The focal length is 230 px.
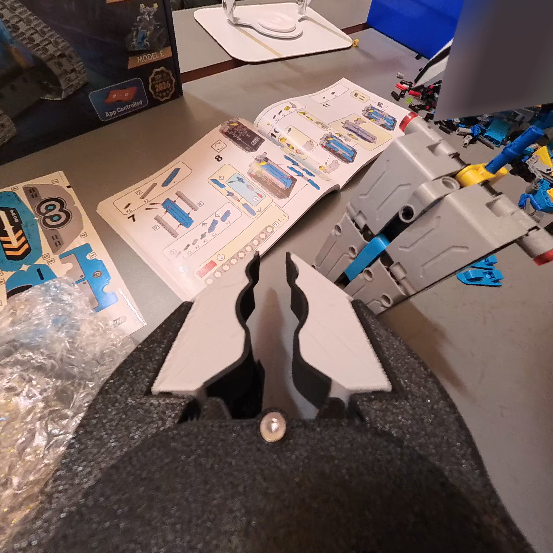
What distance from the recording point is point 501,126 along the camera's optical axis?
1.041 feet

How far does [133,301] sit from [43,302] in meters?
0.045

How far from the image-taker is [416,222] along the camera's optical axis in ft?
0.307

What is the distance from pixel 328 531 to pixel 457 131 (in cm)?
43.0

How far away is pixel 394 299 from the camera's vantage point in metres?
0.115

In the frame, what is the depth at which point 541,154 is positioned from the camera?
29.5 centimetres

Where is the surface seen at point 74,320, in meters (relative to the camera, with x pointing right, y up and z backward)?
(-0.114, -0.025, -0.131)

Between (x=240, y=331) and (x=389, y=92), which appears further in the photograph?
(x=389, y=92)

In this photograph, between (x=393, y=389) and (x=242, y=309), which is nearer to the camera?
(x=393, y=389)

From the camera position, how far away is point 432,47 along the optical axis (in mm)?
391

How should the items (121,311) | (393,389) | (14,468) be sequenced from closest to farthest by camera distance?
(393,389) → (14,468) → (121,311)

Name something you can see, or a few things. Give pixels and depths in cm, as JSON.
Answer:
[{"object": "sticker sheet", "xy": [45, 239], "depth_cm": 17.5}, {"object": "white tray", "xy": [259, 49], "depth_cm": 33.8}, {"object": "grey block assembly", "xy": [419, 215], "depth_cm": 9.1}, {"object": "dark box", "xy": [90, 60], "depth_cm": 19.3}, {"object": "grey table", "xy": [448, 374], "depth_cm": 16.9}, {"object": "bubble-wrap bag", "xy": [45, 374], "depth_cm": 10.5}]

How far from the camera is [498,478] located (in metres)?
0.144

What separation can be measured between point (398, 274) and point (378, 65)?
0.440 metres

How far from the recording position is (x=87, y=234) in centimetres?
18.2

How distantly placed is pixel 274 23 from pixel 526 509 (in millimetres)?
605

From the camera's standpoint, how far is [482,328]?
188 millimetres

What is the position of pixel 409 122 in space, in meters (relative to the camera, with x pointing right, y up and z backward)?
(0.060, 0.070, -0.105)
